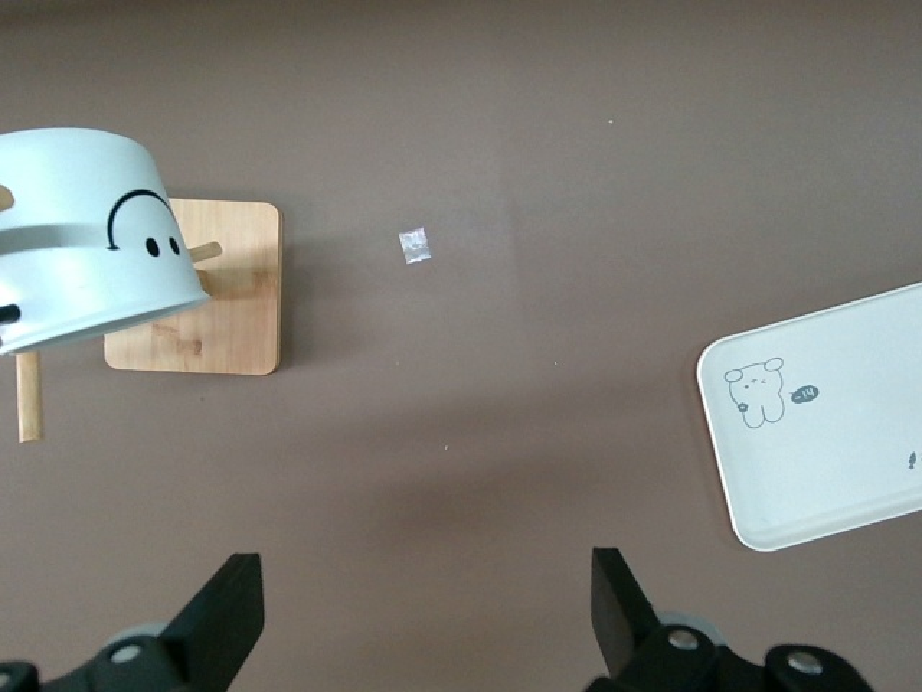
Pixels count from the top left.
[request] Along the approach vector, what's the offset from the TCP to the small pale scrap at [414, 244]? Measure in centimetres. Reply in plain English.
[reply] Measured along the approach axis, the fingertips are short of the small pale scrap at [414, 244] by 37.8 cm.
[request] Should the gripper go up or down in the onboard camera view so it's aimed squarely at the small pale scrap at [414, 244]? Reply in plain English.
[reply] To aim directly at the small pale scrap at [414, 244], the end effector must shift, in its own camera frame, up.
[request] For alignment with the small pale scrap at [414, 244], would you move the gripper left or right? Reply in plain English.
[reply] To grasp the small pale scrap at [414, 244], the jaws have to slide left.
